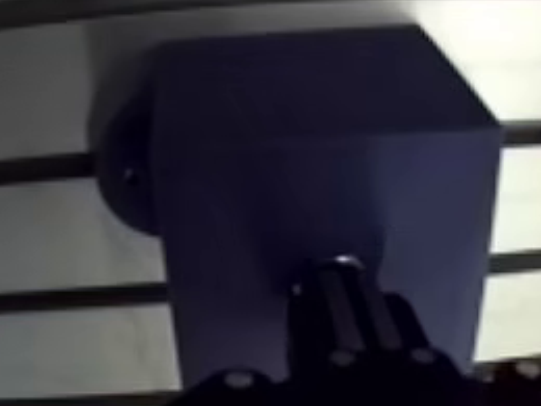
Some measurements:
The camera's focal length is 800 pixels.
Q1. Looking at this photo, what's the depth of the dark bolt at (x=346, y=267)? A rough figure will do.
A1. about 174 mm

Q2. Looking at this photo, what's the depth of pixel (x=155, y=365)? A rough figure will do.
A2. about 279 mm

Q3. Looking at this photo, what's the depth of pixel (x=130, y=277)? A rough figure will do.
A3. about 259 mm

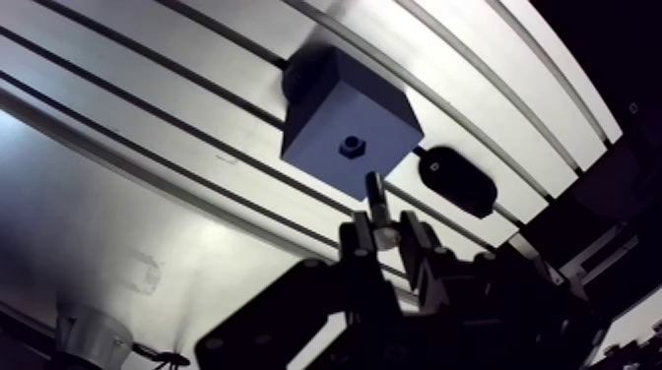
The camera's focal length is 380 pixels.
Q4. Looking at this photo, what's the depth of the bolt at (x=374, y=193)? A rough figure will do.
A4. about 191 mm

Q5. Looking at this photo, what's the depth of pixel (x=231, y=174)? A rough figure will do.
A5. about 367 mm

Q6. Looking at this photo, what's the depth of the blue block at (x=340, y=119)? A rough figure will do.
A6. about 249 mm

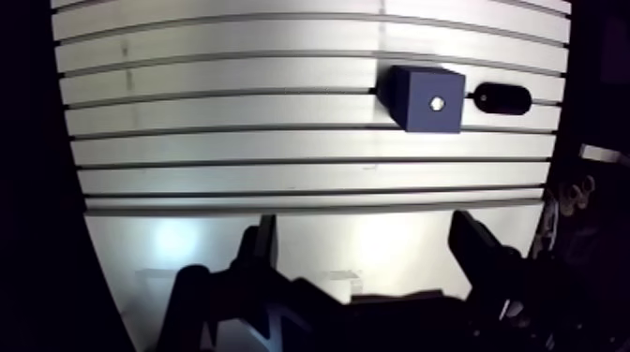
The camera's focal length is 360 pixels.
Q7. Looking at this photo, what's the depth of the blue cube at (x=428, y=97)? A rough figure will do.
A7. about 400 mm

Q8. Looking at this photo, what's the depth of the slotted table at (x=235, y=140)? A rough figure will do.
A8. about 488 mm

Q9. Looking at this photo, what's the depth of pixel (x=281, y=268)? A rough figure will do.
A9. about 565 mm

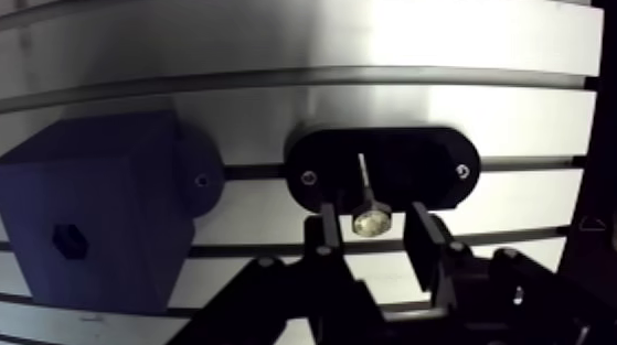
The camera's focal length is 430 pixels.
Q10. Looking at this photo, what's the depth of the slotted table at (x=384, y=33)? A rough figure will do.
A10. about 196 mm

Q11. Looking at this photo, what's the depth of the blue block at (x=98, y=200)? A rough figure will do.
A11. about 151 mm

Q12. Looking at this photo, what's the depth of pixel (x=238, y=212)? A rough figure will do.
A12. about 234 mm

